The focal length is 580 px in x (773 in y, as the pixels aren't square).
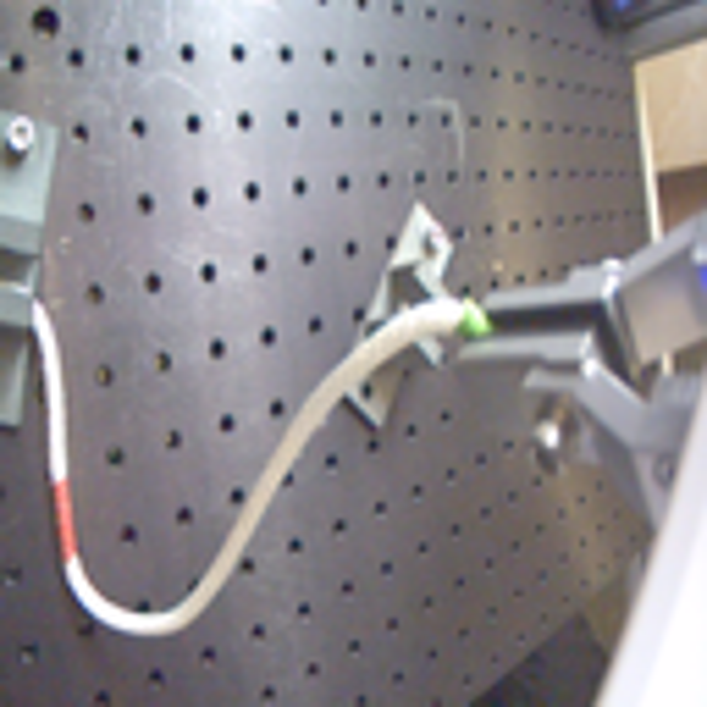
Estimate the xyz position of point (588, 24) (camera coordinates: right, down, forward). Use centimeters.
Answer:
(18.3, -20.0, 41.0)

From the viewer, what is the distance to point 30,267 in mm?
191

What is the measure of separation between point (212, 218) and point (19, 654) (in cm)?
15.9

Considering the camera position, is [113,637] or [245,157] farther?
[245,157]

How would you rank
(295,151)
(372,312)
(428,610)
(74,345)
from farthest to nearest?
(428,610)
(372,312)
(295,151)
(74,345)

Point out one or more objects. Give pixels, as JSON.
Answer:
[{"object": "fixture", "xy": [422, 256]}]

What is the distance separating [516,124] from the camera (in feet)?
1.161

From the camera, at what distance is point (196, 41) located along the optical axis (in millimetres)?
235

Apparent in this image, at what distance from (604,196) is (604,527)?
0.630ft

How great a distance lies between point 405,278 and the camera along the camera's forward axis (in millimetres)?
281

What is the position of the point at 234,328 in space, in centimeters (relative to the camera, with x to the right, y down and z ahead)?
(-5.3, -0.9, 24.7)

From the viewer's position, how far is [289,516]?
0.262 meters

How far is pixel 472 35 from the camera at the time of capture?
0.332 metres

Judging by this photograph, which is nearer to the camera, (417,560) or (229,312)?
(229,312)

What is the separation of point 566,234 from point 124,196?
290 mm

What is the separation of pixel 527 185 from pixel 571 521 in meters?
0.178

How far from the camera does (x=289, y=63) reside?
26.3 centimetres

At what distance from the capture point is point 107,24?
0.697 ft
